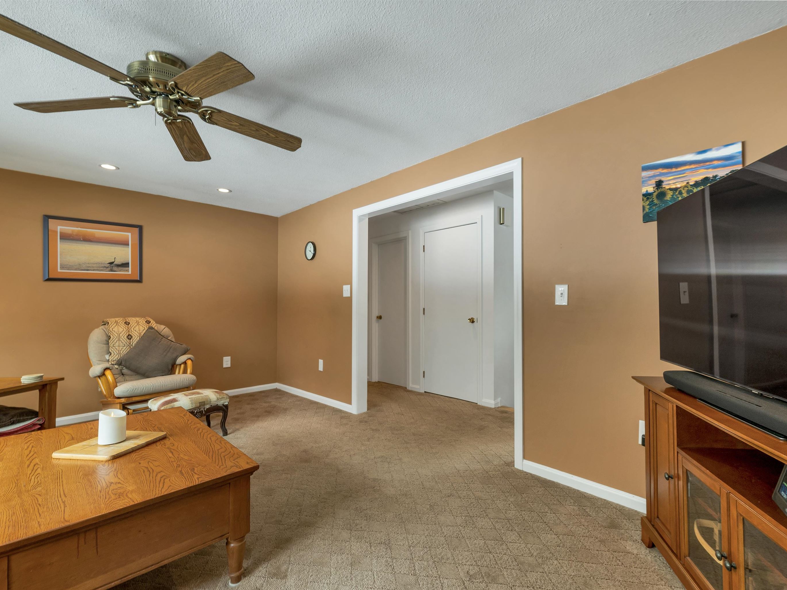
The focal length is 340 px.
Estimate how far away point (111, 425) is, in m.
1.575
